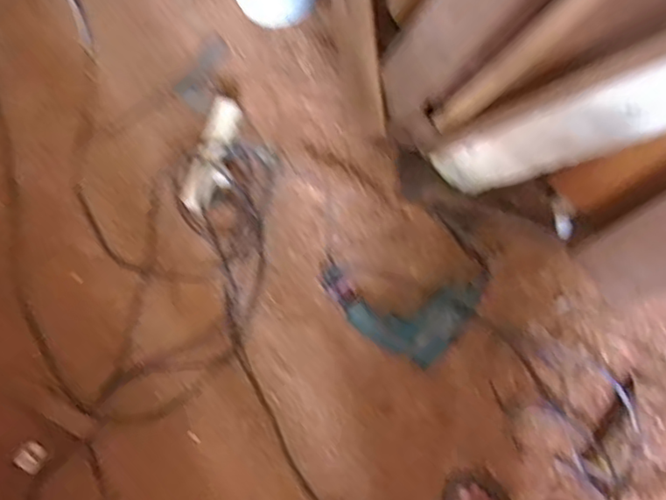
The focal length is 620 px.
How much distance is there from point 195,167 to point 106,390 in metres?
0.434

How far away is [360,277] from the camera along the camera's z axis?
1.154m

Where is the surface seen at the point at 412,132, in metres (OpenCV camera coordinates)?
(0.147, -0.222, 1.175)

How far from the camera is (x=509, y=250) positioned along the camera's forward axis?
1217 mm

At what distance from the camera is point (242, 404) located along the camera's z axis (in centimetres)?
110.7

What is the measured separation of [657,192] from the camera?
106.9 cm

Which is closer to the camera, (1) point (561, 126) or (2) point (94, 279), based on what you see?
(1) point (561, 126)

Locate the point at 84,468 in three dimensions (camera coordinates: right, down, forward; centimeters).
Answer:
(-43.9, 38.6, 106.9)

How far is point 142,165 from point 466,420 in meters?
0.756

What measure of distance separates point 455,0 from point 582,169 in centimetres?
39.5

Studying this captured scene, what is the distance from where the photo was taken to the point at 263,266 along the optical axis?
114.7cm

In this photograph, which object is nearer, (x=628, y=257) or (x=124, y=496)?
(x=124, y=496)

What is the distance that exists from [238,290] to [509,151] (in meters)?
0.534

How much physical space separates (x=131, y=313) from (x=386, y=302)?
0.468m

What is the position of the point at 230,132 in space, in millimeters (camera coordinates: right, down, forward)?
(-193, -220, 1131)

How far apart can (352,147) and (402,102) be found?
0.432 ft

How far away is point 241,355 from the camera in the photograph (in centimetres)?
111.5

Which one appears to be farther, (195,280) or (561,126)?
(195,280)

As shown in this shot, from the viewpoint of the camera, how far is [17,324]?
1071 mm

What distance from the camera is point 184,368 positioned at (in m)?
1.106

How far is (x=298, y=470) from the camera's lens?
110.7 cm
